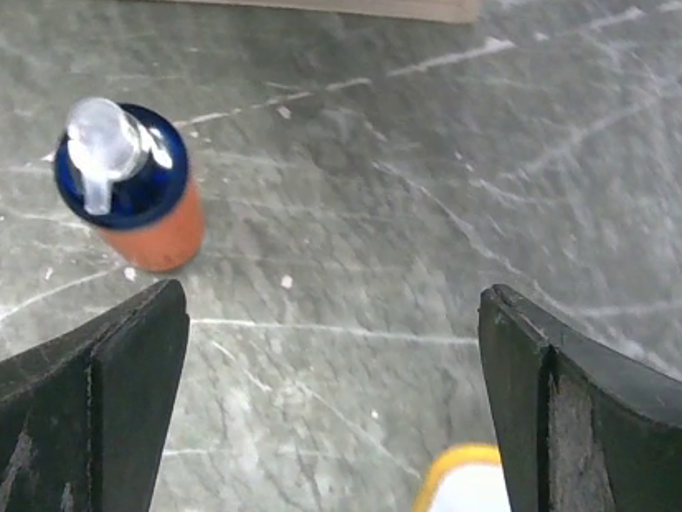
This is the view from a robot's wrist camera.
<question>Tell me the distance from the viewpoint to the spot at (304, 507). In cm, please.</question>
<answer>~39.2 cm</answer>
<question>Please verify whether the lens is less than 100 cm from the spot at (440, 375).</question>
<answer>yes</answer>
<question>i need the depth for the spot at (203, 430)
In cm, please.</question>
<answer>~39.0 cm</answer>
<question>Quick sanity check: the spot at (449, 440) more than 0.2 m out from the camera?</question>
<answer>yes</answer>
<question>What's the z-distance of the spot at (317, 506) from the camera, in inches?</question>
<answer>~15.5 in</answer>
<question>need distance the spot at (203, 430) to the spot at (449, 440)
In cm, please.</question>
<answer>~15.1 cm</answer>
